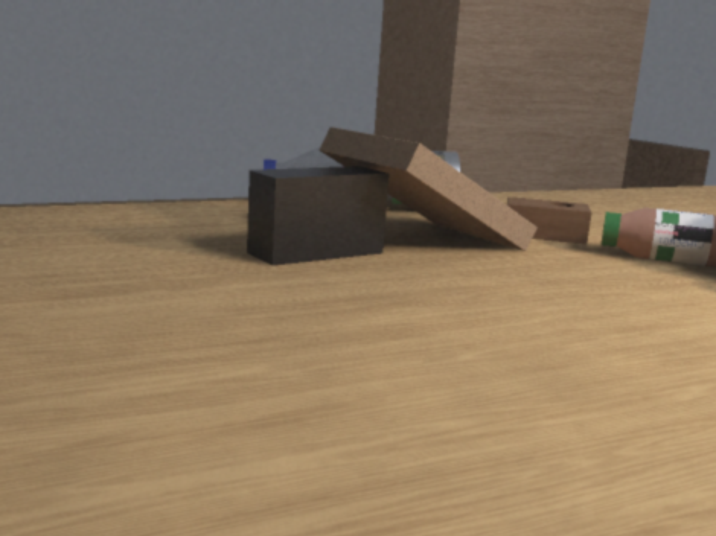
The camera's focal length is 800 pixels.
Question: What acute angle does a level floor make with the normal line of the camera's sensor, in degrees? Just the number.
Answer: 15

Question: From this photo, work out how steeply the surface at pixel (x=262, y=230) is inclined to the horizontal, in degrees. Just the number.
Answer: 90

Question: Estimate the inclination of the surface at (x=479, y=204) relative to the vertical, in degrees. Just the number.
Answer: 0

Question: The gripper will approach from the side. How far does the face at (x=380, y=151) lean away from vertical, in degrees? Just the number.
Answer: 28

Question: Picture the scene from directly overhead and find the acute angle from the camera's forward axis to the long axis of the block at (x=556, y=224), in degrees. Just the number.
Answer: 80

